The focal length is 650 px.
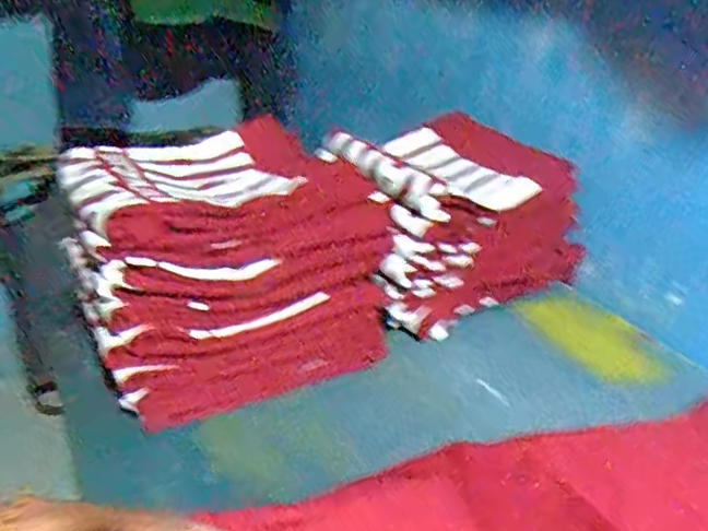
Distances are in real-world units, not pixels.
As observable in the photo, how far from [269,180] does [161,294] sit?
16.9 centimetres

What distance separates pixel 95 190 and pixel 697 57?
0.716 meters

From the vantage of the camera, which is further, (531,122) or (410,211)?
(531,122)

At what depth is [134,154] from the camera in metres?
0.681

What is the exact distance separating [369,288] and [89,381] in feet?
0.991

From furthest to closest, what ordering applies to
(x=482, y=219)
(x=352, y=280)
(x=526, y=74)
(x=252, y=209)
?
(x=526, y=74) → (x=482, y=219) → (x=352, y=280) → (x=252, y=209)

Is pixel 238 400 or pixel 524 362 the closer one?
pixel 238 400

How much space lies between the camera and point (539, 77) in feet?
2.942

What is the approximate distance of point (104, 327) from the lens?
1.964 ft

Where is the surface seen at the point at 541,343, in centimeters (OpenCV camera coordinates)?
(23.6, 9.8, 82.1)

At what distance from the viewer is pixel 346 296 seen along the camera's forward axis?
2.305 ft

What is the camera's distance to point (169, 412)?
650 mm

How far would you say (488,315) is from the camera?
2.708 feet

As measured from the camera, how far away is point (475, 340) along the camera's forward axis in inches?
32.23

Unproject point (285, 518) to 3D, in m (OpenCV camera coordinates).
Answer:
(-0.056, 0.209, 0.538)

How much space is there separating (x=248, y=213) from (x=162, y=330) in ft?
0.443

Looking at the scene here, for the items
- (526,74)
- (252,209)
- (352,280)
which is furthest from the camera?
(526,74)

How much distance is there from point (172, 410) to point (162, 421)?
0.016m

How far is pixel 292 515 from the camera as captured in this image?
0.543 meters

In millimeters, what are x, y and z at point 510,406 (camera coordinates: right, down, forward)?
(187, 169, 779)

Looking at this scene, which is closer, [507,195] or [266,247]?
[266,247]

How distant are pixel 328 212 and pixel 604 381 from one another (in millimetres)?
405

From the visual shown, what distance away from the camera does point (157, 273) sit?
580 millimetres
